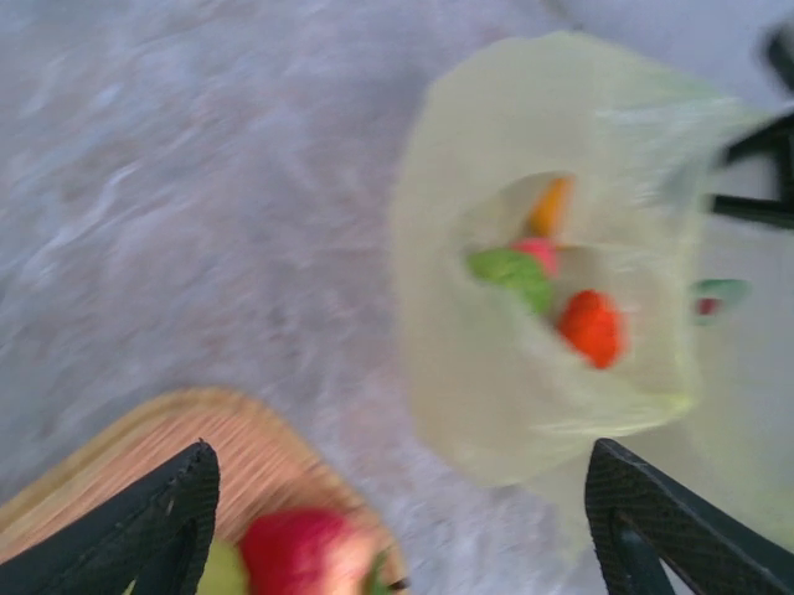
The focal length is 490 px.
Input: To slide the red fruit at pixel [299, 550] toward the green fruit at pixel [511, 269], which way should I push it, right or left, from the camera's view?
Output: Right
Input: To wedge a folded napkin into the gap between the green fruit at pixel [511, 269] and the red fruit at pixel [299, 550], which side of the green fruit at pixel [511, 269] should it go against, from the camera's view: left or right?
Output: Left
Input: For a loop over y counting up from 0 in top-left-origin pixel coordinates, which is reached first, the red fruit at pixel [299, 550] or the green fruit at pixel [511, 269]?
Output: The green fruit
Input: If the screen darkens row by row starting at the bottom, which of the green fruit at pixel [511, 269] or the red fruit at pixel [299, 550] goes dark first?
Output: The red fruit
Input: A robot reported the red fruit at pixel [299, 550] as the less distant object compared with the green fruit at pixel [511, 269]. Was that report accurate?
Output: Yes
